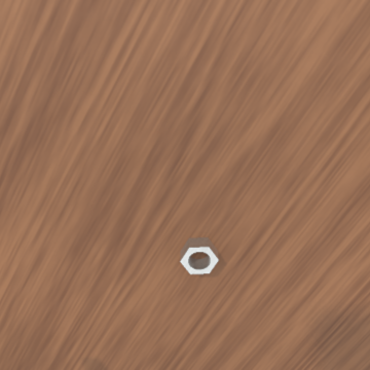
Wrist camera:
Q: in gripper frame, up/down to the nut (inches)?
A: 0.2 inches up.
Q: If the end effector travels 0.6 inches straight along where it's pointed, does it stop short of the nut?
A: Yep.
